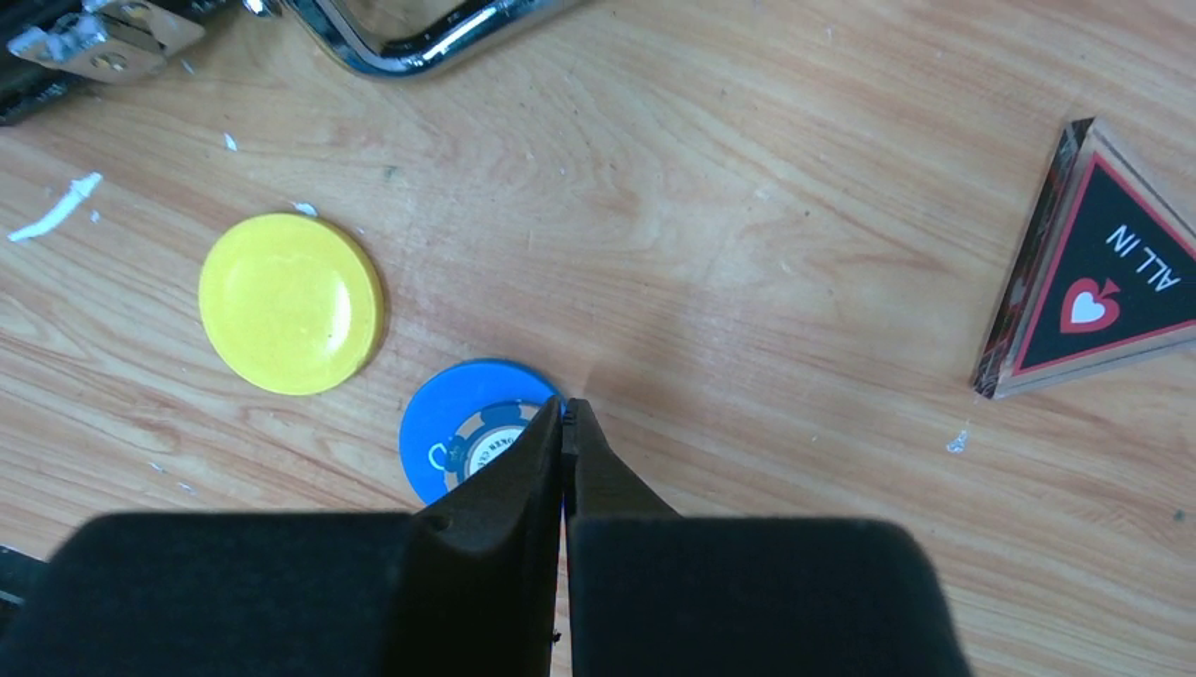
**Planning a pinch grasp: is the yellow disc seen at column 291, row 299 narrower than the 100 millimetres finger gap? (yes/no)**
Yes

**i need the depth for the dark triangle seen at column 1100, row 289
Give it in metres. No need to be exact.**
0.15 metres

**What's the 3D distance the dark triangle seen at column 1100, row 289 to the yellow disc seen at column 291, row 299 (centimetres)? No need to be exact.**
21 centimetres

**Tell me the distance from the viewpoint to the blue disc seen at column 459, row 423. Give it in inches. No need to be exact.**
7 inches

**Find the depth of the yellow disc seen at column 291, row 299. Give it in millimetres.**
162 millimetres

